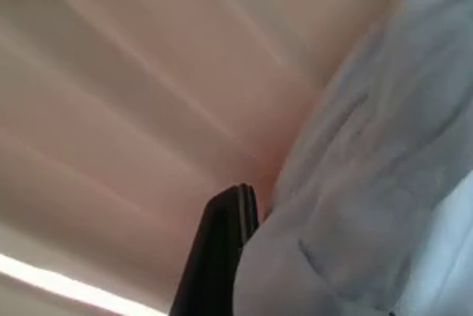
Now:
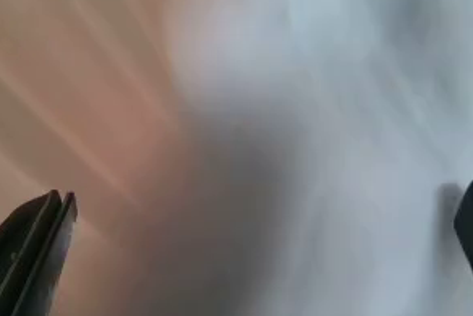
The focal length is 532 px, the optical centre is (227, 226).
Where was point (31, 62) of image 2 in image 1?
[126, 4]
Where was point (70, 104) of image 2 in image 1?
[169, 46]
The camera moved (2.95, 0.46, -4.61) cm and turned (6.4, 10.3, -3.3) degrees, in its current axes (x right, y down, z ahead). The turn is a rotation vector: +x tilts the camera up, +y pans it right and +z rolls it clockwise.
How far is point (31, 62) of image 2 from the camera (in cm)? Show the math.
Match in image 1: (126, 4)
Lens distortion: small
With the camera's turn undone = (126, 4) rotated by (-6.4, -10.3, 3.3) degrees = (40, 54)
Shift in x = 40 - 31 = 9 px, too small to triangulate
Depth ~ 64.9 cm
